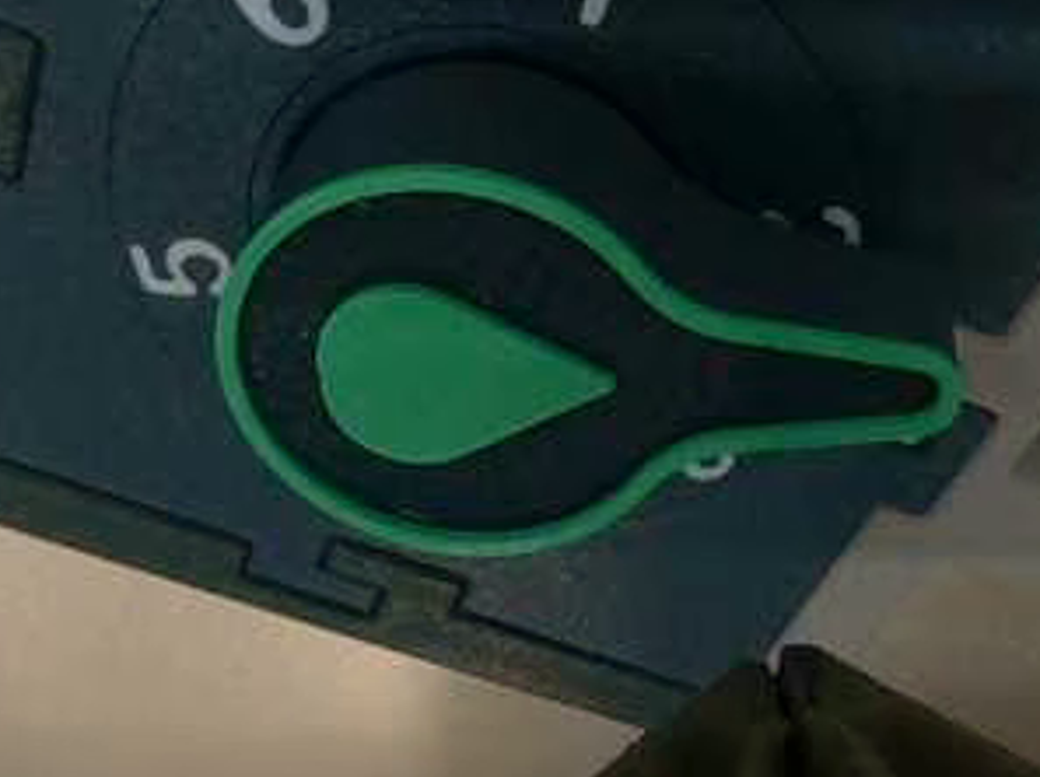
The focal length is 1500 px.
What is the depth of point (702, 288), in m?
0.12
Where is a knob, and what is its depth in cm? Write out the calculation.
Location: (460, 365)
Edges: (461, 555), (680, 180)
Span in the image = sqrt((680 - 461)**2 + (555 - 180)**2) = 434 px
Real span ~ 4.0 cm
Depth = focal length * real span / span in the image = 1500 * 4.0 / 434 = 13.8 cm
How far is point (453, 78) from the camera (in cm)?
12.9
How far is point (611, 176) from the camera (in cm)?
12.5
